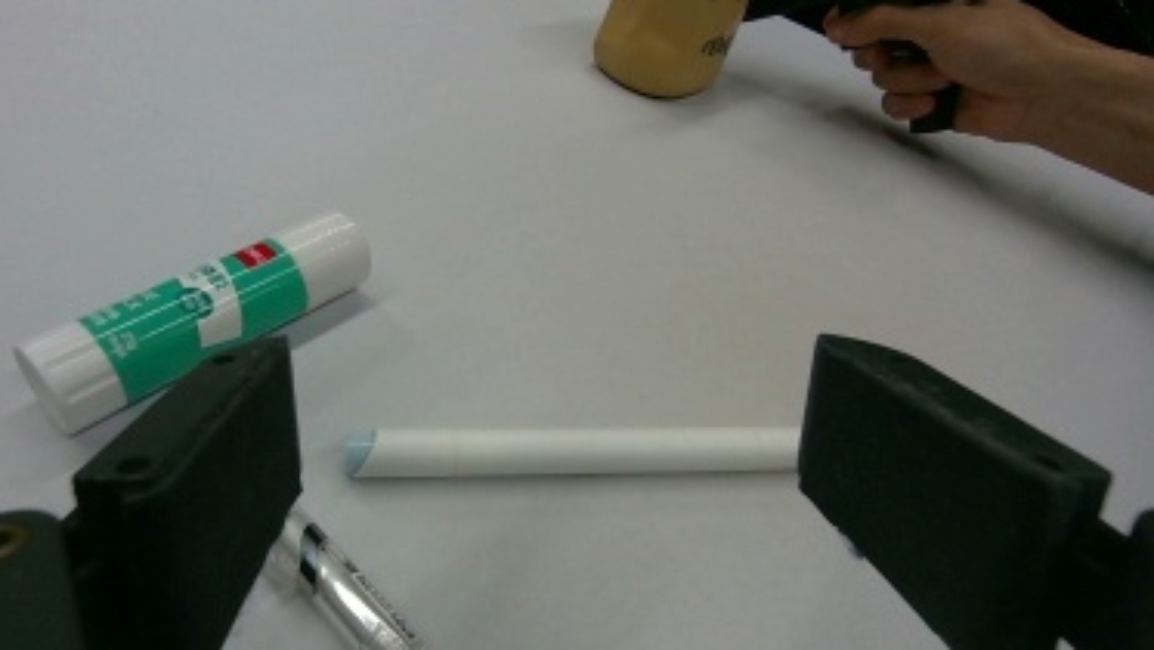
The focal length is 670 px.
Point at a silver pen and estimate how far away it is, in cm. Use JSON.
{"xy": [307, 564], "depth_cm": 14.8}
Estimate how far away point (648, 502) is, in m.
0.187
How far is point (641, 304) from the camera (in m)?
0.251
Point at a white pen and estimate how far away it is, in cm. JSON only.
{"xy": [391, 453], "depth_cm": 17.2}
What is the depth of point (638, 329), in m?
0.241
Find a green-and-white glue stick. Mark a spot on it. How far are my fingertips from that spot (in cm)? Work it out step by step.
Where the fingertips would meet: at (554, 370), depth ~ 11.4 cm
Green-and-white glue stick: at (103, 360), depth ~ 16.1 cm
Ahead = object depth - fingertip depth = 16.1 - 11.4 = 4.7 cm
Right of the fingertips ~ -10.5 cm
Down from the fingertips ~ 0.1 cm
Straight-line distance = sqrt(ahead**2 + right**2 + down**2) = sqrt(4.7**2 + (-10.5)**2 + 0.1**2) = 11.5 cm
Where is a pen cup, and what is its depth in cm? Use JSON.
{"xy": [663, 38], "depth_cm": 37.2}
